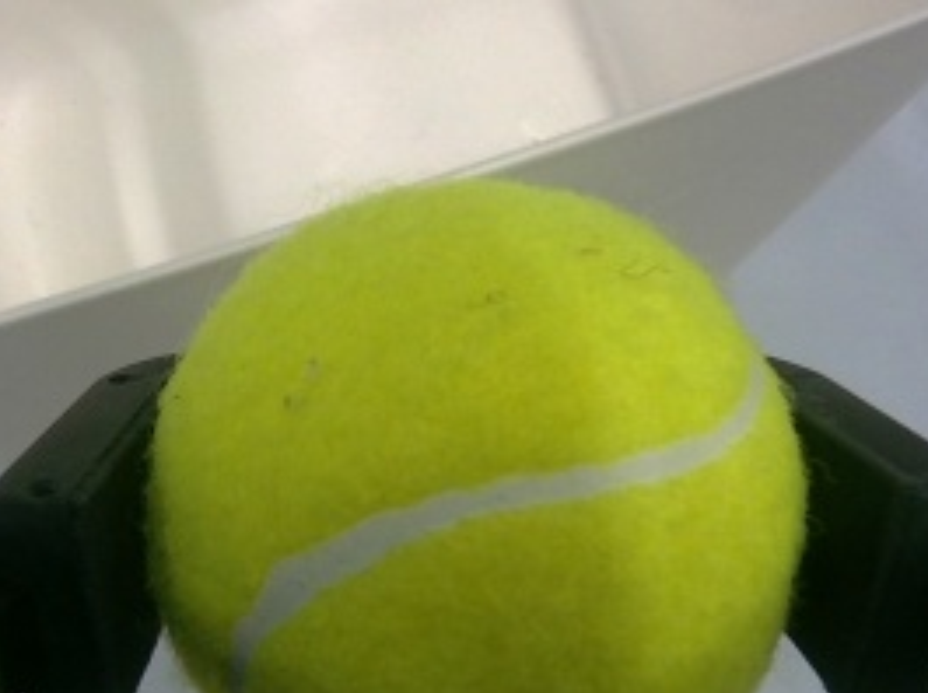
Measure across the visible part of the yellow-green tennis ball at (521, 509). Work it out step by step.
Physical size ≈ 6.6 cm
Endpoints: (152, 509), (800, 509)
Apparent size = 800 - 152 = 648 px
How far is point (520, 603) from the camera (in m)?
0.063
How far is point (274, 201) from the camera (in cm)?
26.9
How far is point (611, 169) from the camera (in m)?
0.122
